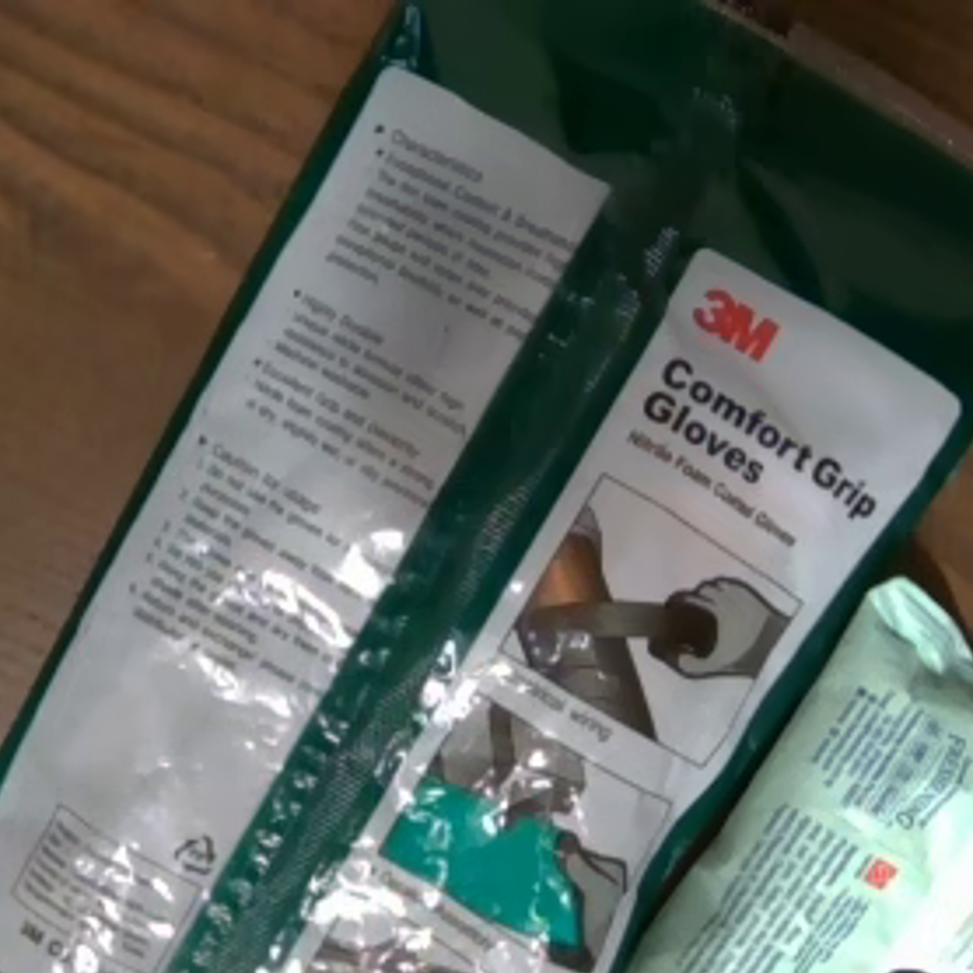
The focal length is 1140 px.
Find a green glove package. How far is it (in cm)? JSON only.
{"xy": [645, 299], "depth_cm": 21.1}
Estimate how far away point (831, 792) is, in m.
0.215
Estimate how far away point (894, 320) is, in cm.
21.5
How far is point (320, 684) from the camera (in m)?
0.223
